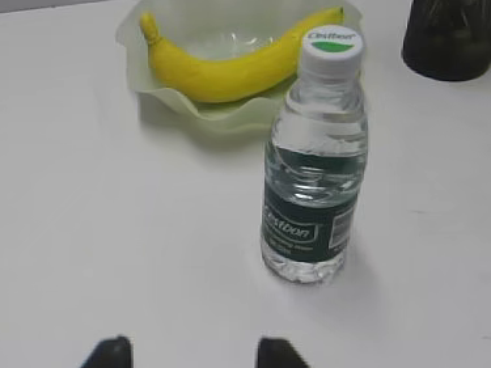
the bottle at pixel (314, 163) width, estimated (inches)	2.2
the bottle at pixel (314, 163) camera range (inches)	14.1
